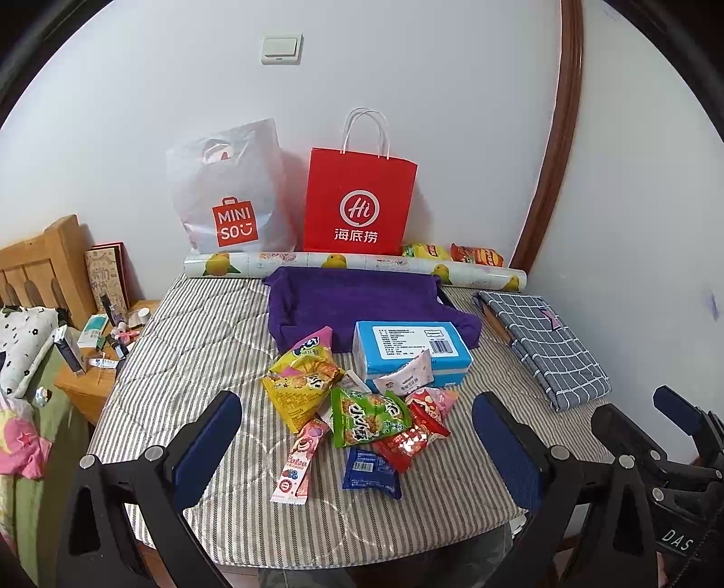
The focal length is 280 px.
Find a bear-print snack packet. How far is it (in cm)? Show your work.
Location: (363, 417)
Edges: (333, 418), (409, 411)
Apparent span = sqrt((409 - 333)^2 + (418 - 411)^2) = 76 px
Real span: about 7.7 cm
Depth = focal length * real span / apparent span = 280 * 7.7 / 76 = 28.4 cm
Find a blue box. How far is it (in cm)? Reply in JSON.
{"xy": [383, 346], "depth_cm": 35.5}
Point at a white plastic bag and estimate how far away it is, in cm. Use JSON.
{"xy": [225, 178], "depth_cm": 43.8}
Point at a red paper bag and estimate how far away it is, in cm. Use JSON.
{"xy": [358, 195], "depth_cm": 54.0}
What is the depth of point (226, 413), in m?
0.09
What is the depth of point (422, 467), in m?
0.28
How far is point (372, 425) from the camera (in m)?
0.26
